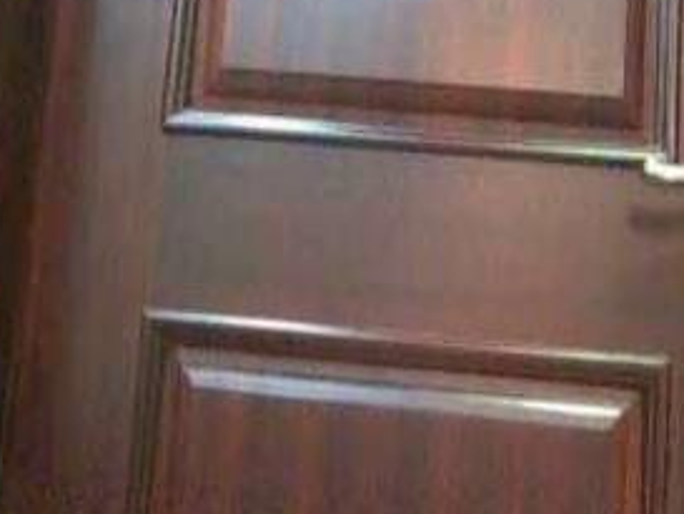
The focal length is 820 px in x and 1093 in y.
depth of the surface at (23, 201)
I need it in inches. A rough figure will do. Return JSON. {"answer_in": 28}
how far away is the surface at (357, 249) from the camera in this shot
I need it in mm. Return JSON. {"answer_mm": 691}
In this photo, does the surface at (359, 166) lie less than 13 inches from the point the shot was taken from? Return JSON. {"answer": false}
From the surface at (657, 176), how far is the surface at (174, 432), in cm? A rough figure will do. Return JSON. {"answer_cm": 42}
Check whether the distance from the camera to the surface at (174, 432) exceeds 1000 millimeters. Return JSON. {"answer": false}
